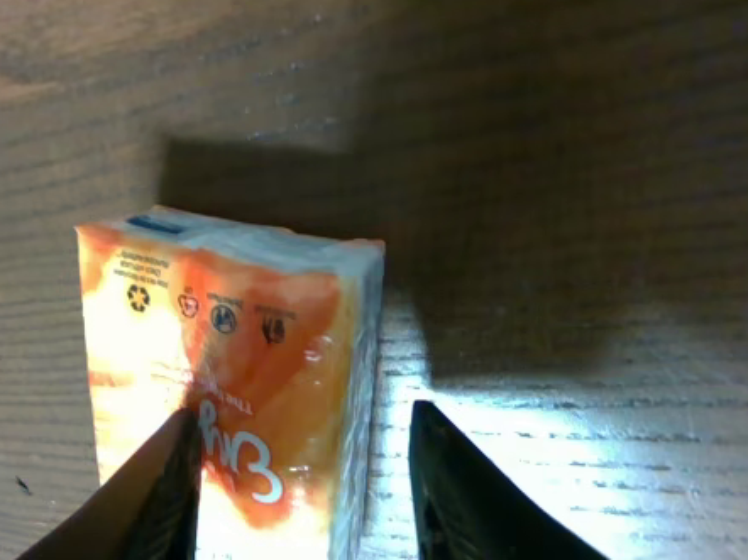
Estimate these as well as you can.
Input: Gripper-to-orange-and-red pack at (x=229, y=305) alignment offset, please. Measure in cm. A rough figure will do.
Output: You'd go 1 cm left and 3 cm up.
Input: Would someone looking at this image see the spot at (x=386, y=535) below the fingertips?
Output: Yes.
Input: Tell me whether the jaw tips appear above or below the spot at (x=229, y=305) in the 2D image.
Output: In the 2D image, the jaw tips are below the spot at (x=229, y=305).
